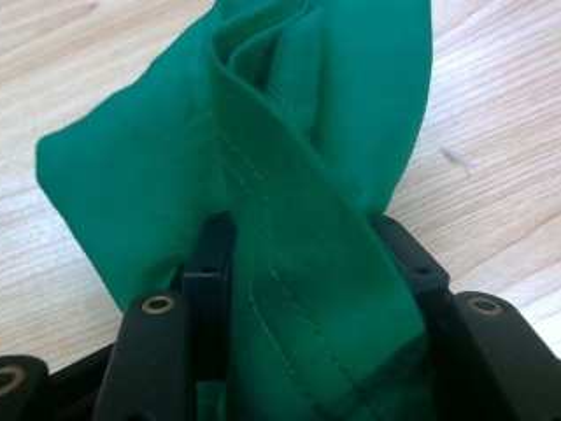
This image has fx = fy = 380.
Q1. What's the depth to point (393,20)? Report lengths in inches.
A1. about 3.6 inches

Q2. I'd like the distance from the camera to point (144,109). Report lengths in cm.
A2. about 8.9 centimeters

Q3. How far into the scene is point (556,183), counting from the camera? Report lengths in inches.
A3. about 5.6 inches

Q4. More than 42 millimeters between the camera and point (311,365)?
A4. yep

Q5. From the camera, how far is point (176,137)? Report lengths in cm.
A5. about 8.7 centimeters

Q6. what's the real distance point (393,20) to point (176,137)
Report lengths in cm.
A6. about 5.8 centimeters

